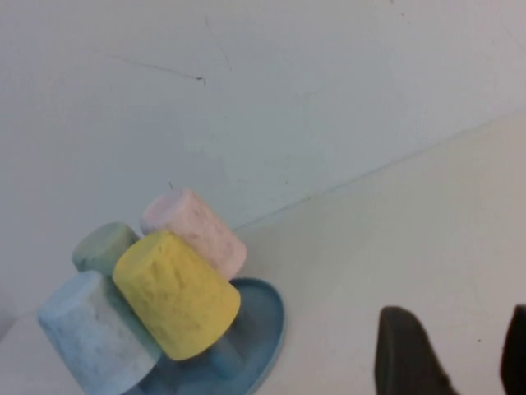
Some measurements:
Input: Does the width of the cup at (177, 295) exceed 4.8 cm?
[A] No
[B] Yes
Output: B
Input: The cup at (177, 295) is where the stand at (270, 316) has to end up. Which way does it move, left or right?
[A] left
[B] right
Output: A
